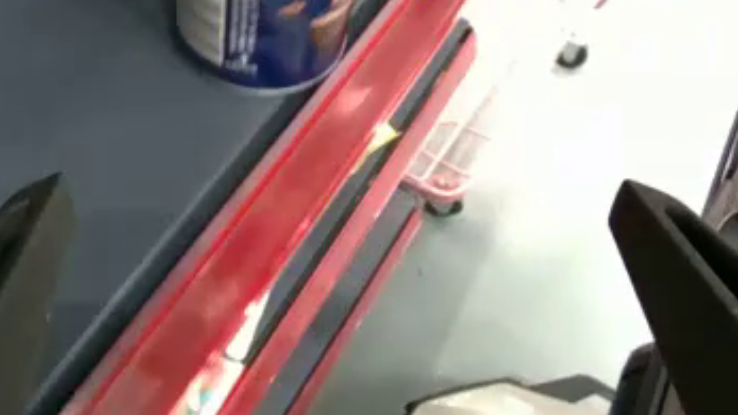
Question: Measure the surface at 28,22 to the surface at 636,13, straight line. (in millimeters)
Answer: ~1858 mm

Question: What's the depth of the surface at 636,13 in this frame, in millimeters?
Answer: 1873 mm or so.

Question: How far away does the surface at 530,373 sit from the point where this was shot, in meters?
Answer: That's 1.26 m.

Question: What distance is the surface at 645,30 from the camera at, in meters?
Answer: I'd say 1.84 m.

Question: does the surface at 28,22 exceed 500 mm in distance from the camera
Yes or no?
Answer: No.

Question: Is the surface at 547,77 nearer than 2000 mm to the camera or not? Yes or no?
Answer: Yes.

